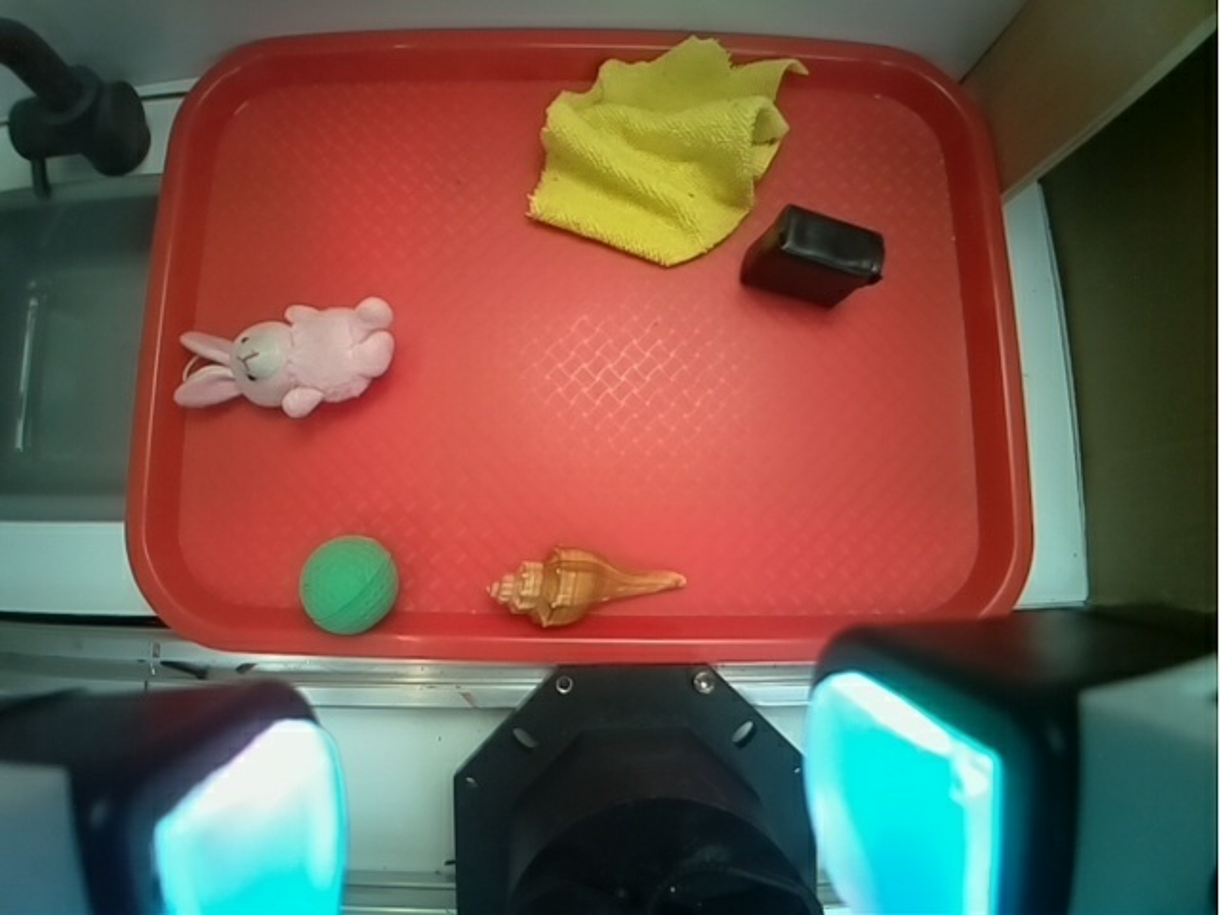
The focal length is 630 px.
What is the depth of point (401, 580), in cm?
28.3
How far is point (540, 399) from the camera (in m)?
0.292
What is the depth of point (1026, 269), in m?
0.301
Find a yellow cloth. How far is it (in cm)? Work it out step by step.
Position in the image: (658, 149)
Opposite edges: (551, 104), (764, 175)
Span in the image = sqrt((764 - 551)^2 + (175 - 104)^2) = 225 px
Physical span: about 10.5 cm
Depth = focal length * physical span / span in the image = 630 * 10.5 / 225 = 29.4 cm
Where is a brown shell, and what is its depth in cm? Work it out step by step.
Position in the image: (574, 586)
Opposite edges: (576, 550), (594, 608)
Span in the image = sqrt((594 - 576)^2 + (608 - 550)^2) = 61 px
Physical span: about 2.5 cm
Depth = focal length * physical span / span in the image = 630 * 2.5 / 61 = 25.8 cm
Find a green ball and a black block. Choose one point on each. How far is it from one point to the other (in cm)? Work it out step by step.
Green ball: at (349, 580), depth: about 25.2 cm
Black block: at (814, 258), depth: about 26.5 cm
Offset in the image plane: about 23.5 cm
Depth offset = 26.5 - 25.2 = 1.3 cm
Total distance = sqrt(offset in the image plane^2 + depth offset^2) = sqrt(23.5^2 + 1.3^2) = 23.5 cm
